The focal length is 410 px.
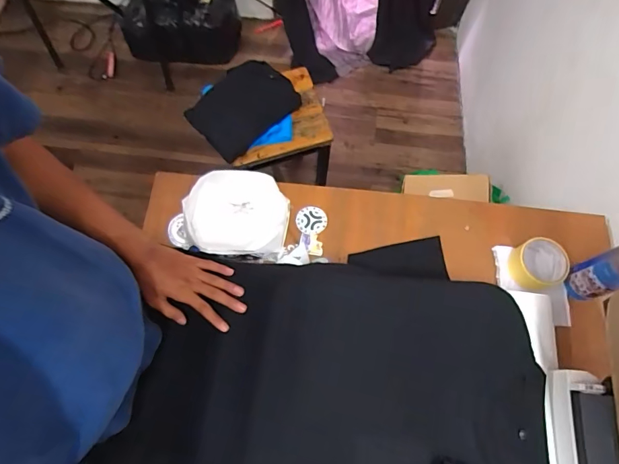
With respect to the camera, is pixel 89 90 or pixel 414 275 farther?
pixel 89 90

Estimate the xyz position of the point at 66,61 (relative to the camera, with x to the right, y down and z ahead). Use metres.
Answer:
(-1.130, -0.795, 1.892)

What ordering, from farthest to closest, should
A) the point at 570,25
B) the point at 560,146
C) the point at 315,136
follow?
the point at 560,146, the point at 570,25, the point at 315,136

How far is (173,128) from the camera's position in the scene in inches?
70.38

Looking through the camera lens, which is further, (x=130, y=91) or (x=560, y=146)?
(x=130, y=91)

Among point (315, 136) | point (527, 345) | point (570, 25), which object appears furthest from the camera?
point (570, 25)

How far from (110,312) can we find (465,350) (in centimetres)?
49.6

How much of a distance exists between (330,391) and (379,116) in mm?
1453

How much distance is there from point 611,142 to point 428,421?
136.2 centimetres

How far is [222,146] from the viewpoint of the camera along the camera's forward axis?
3.721 ft

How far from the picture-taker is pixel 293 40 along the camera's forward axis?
1.981 metres

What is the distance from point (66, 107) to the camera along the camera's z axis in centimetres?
184.4

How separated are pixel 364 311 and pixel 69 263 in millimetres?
413

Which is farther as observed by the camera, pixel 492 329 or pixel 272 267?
pixel 272 267

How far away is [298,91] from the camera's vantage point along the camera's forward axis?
1.209m

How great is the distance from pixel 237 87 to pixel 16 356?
0.969m

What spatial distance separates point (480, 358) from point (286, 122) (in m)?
0.819

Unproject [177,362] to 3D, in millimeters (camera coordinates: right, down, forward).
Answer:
(-222, 221, 685)

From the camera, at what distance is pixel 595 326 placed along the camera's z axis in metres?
0.749

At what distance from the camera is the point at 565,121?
1501mm

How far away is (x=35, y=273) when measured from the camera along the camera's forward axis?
1.170ft

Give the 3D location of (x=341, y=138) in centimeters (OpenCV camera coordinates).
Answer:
(13.9, -40.5, 176.4)

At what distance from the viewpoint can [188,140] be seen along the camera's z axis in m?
1.736
